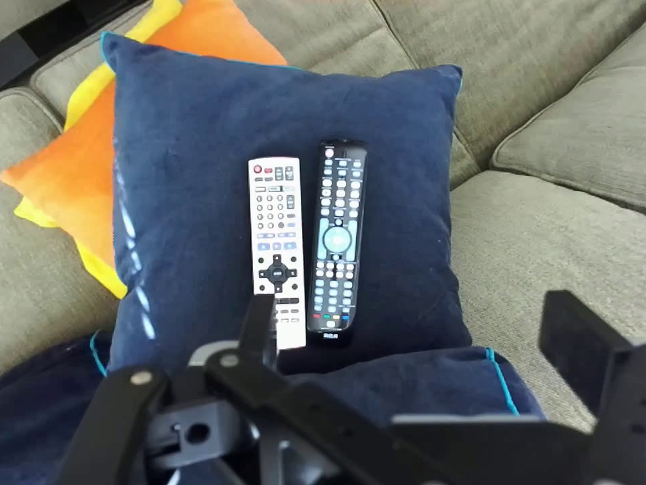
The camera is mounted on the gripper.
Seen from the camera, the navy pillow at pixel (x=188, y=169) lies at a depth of 49.8 cm.
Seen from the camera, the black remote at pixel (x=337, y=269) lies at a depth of 48.1 cm.
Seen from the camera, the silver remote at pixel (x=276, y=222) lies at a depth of 48.3 cm.
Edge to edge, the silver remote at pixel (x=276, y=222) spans 5.0 cm.
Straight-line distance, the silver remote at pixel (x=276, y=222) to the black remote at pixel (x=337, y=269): 7.5 cm.
